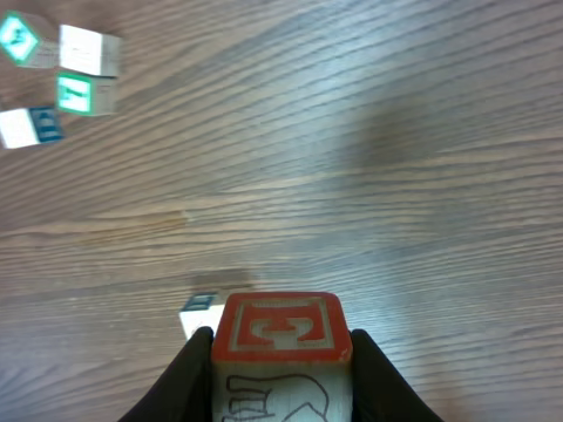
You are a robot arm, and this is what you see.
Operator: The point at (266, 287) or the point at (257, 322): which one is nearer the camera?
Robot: The point at (257, 322).
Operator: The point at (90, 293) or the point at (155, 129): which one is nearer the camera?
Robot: The point at (155, 129).
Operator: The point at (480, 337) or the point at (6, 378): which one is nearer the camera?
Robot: The point at (480, 337).
